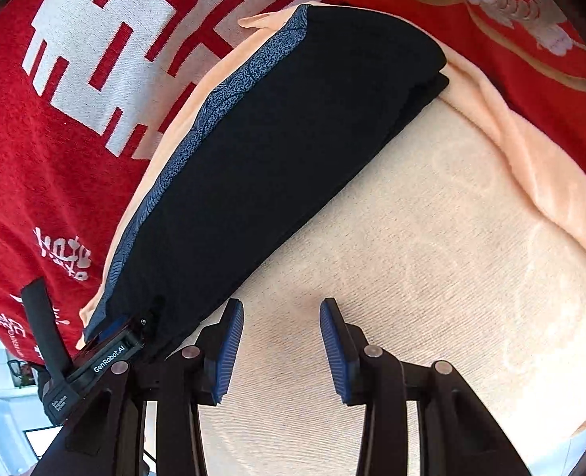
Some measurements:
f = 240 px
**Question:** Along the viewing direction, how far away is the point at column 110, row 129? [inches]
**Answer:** About 8 inches

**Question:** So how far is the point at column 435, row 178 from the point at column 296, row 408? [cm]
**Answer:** About 15 centimeters

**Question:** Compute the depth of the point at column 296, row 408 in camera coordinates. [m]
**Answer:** About 0.13 meters

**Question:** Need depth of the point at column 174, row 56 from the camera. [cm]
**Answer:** About 17 centimeters

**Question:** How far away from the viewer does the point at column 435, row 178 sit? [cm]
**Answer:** About 10 centimeters

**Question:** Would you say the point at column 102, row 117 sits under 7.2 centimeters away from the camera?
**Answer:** No

